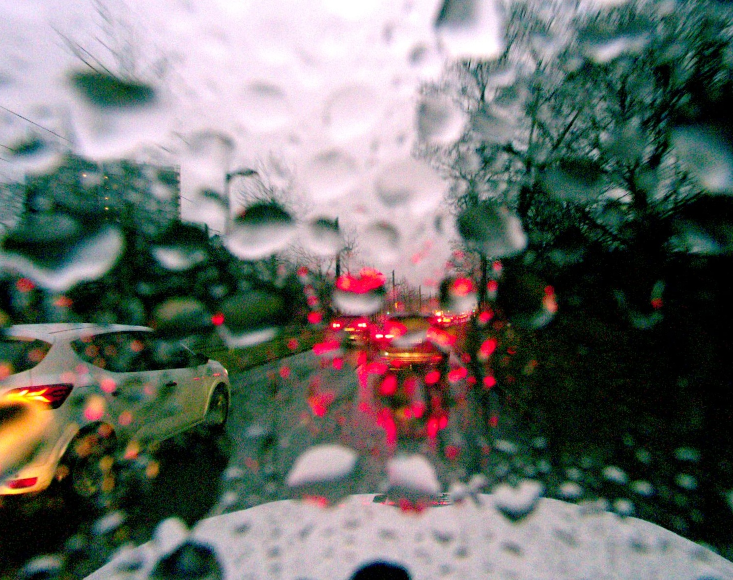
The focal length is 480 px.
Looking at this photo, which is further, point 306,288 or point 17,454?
point 306,288

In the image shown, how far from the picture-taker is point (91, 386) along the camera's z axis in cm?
409

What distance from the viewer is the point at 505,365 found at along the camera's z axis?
36.9 feet

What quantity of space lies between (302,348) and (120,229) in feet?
38.0

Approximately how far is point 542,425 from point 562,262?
2013 centimetres

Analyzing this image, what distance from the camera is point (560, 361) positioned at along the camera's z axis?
9853 mm

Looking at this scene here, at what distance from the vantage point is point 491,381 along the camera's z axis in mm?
10205

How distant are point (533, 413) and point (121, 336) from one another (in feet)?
17.1

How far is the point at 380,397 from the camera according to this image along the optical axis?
10379 millimetres

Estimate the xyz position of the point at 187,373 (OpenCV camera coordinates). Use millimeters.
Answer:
(-2074, 981, 5792)

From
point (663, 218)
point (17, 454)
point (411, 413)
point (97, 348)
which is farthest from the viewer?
point (663, 218)

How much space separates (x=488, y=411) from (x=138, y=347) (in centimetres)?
742

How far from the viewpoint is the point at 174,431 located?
538cm

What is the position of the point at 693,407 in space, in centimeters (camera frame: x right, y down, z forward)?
(356, 125, 481)

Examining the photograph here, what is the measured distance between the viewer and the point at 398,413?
10233 millimetres

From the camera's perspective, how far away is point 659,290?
10338 mm

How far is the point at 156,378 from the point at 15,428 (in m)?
1.78

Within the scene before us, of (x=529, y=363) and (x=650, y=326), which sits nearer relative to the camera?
(x=650, y=326)

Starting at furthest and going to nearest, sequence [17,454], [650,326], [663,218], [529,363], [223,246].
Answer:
[223,246], [663,218], [529,363], [650,326], [17,454]

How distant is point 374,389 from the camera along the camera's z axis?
10.4 meters

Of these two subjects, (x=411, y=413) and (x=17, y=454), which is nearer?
(x=17, y=454)

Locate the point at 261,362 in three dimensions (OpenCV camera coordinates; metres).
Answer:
(-3.24, 2.30, 15.44)

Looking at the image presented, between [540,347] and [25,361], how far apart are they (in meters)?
11.7
